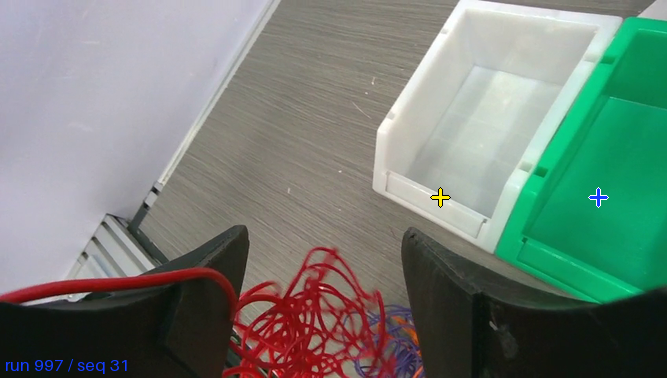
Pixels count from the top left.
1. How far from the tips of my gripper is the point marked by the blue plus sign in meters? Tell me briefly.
Approximately 0.246 meters.
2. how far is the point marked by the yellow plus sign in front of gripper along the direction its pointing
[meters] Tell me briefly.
0.096 meters ahead.
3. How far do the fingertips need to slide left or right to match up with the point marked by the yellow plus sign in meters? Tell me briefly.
Approximately 0.096 meters to the right.
